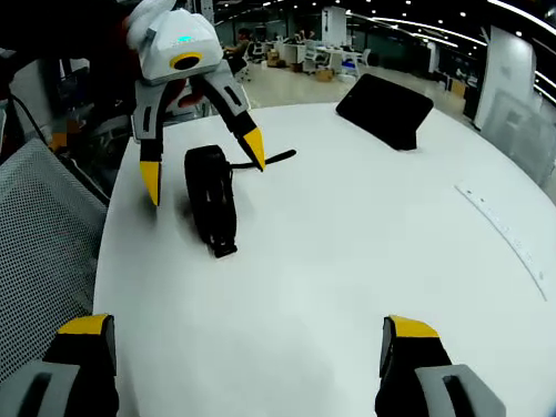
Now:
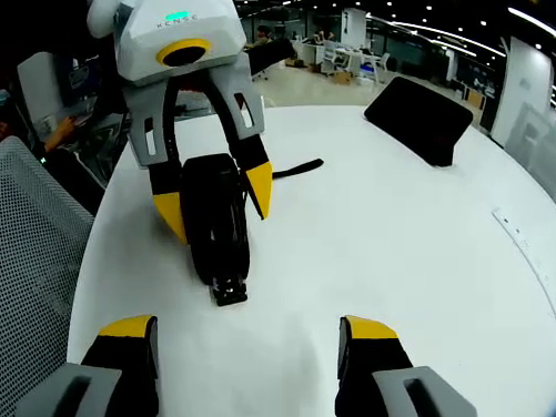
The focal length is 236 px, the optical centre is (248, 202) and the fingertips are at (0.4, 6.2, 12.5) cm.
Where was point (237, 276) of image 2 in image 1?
[229, 235]
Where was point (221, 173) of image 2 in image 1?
[212, 156]
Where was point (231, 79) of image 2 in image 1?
[220, 77]
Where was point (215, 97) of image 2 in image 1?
[209, 90]
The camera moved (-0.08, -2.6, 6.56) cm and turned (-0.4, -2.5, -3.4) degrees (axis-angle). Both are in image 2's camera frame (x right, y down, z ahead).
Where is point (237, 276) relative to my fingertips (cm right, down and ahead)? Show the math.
Same point in image 1: (229, 235)
Lens distortion: small
With the camera's turn undone = (229, 235) rotated by (0.4, 2.5, 3.4) degrees = (237, 232)
Shift in y = 232 - 276 = -44 px
Pixels from centre = 232 - 202 = 30 px
Depth = (focal length · move down - pixels from centre · move ahead) / shift = (236 · (-2.6) - 30 · 6.56) / (-44) = (-613.6 - 196.8) / (-44) = -810.4 / (-44) = 18.4 cm
Right of the camera ≈ -0.9 cm
Down from the camera ≈ 6.0 cm
From the fingertips = (right, down, depth) - fingertips = (-0.9, 6.0, 18.4) - (0.4, 6.2, 12.5) = (-1.3, -0.2, 5.9) cm
Would closing now pinch that exact spot? no
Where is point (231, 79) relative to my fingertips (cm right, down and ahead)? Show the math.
Same point in image 1: (220, 77)
Lens distortion: too large to triangulate
Depth by eye ≈ 15.3 cm
Right of the camera ≈ -1.3 cm
Down from the camera ≈ -8.9 cm
From the fingertips = (right, down, depth) - fingertips = (-1.3, -8.9, 15.3) - (0.4, 6.2, 12.5) = (-1.7, -15.1, 2.8) cm
Would closing now pinch that exact spot? no
